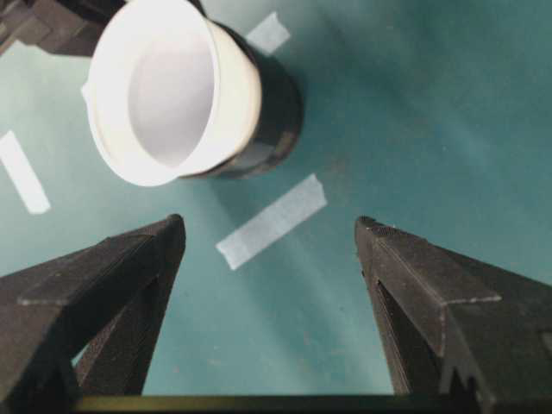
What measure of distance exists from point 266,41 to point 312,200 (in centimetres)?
9.5

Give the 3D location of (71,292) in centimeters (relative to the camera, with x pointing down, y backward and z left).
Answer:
(1.3, -9.6, 3.5)

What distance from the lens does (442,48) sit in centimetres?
29.3

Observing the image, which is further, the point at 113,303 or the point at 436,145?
the point at 436,145

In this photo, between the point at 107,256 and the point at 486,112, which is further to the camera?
the point at 486,112

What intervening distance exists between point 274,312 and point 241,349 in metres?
0.03

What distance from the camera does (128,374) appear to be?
122 millimetres

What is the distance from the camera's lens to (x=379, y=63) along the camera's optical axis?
30.3 centimetres

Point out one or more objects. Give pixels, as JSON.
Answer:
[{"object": "black cup holder", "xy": [272, 116]}]

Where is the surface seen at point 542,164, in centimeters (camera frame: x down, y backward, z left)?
(-2.6, -27.8, -13.4)

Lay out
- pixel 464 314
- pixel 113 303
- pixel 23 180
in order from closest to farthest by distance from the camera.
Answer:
pixel 464 314 < pixel 113 303 < pixel 23 180

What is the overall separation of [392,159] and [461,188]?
39 millimetres

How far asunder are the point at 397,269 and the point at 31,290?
0.07 meters

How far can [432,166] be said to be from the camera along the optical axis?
0.969ft

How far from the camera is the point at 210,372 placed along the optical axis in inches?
13.28

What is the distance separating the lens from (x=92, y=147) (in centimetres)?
36.3

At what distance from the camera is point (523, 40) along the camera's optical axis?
28.0 cm

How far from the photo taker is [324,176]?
1.028 feet
